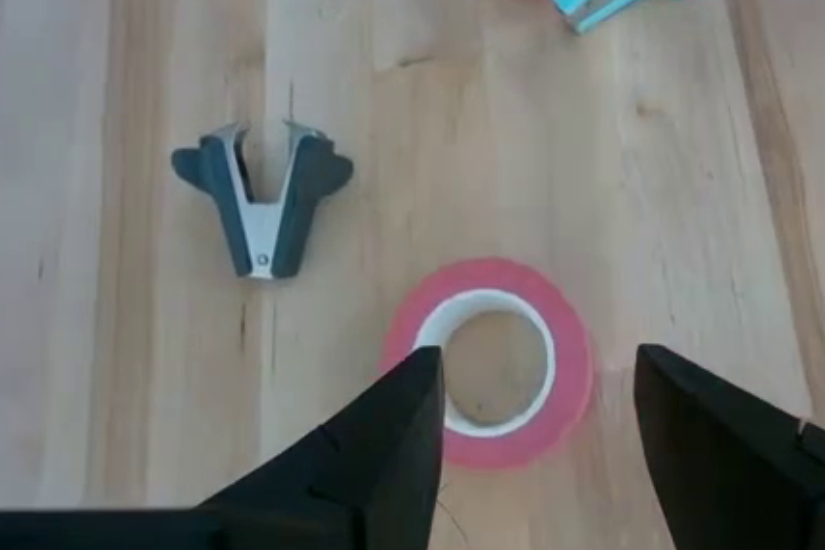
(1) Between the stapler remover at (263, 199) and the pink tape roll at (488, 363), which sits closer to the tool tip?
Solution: pink tape roll
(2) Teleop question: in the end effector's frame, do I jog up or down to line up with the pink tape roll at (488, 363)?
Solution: down
